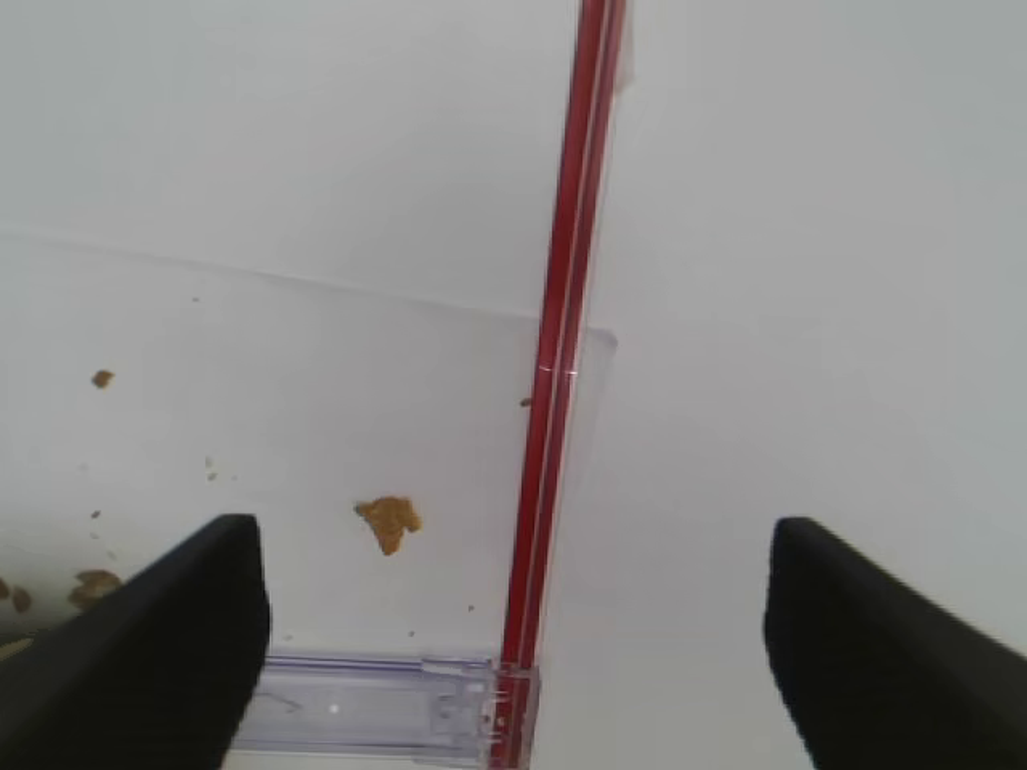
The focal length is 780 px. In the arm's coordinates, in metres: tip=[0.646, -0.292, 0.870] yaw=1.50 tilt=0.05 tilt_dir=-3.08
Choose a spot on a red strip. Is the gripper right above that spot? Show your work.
Red strip: at (600, 24)
Where the gripper would land: (517, 365)
Offset right in the image ~ 0.018 m
Offset up in the image ~ 0.085 m
Image right, in the arm's axes = (cos(yaw), sin(yaw)) = (cos(1.50), sin(1.50)) = (0.071, 0.997)
Image up, in the arm's axes = (-sin(yaw), cos(yaw)) = (-0.997, 0.071)
Move = offset right * image right + offset up * image up = 0.018 * (0.071, 0.997) + 0.085 * (-0.997, 0.071) = (-0.083, 0.024) m
New position = tip + move = (0.646, -0.292) + (-0.083, 0.024) = (0.563, -0.268) m
Distance to move = sqrt((-0.083)**2 + 0.024**2) = 0.086 m
Lined up (within 0.02 m)? 0.086 >= 0.02, so no
